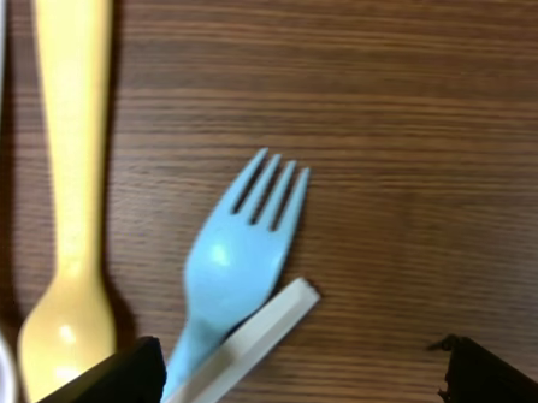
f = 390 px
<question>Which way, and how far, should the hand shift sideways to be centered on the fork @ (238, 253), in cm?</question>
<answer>left by 2.0 centimetres</answer>
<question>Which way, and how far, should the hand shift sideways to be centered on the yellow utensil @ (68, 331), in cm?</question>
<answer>left by 6.7 centimetres</answer>
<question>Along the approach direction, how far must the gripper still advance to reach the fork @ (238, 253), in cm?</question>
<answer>around 3.0 centimetres</answer>
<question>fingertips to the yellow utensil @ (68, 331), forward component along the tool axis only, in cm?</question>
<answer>around 1.4 centimetres</answer>
